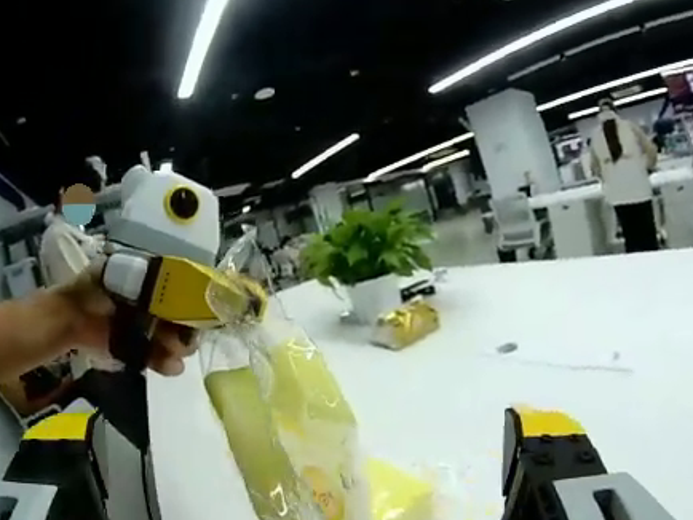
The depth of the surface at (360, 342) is 82.3 centimetres.
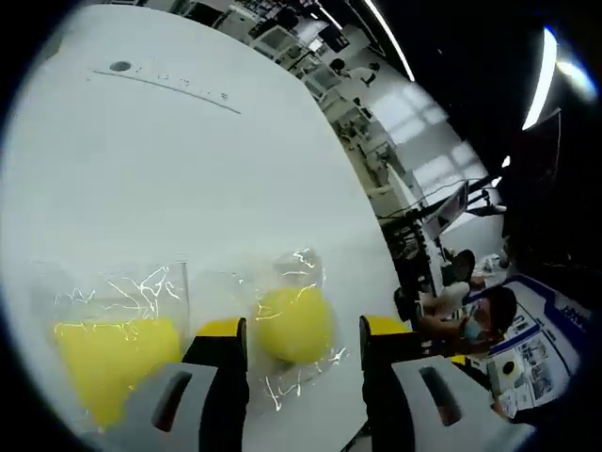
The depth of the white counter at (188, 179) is 17.9 centimetres.
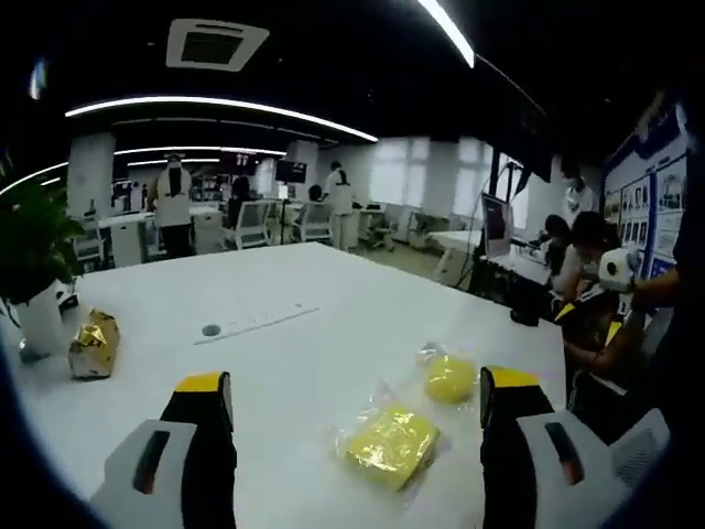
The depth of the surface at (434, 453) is 19.9 centimetres.
